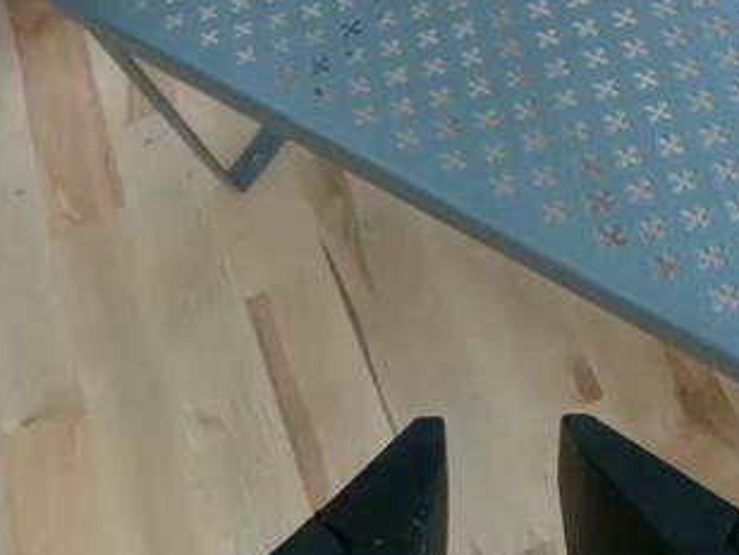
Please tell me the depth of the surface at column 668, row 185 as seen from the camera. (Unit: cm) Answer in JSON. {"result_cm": 19.9}
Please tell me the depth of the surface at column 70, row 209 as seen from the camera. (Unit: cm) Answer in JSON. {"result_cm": 43.6}
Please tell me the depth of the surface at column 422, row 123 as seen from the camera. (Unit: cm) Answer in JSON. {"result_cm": 22.8}
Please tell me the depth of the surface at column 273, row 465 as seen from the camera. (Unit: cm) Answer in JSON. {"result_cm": 34.8}
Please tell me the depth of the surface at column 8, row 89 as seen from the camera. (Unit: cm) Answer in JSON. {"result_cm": 48.4}
